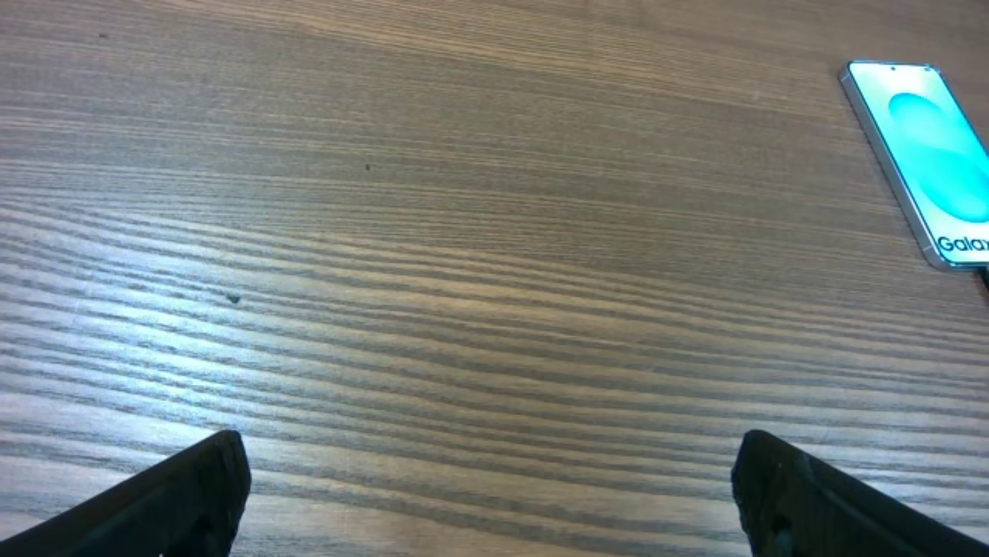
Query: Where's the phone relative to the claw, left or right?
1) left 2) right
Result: 2
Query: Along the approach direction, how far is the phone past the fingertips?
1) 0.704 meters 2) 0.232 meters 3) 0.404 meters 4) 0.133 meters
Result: 2
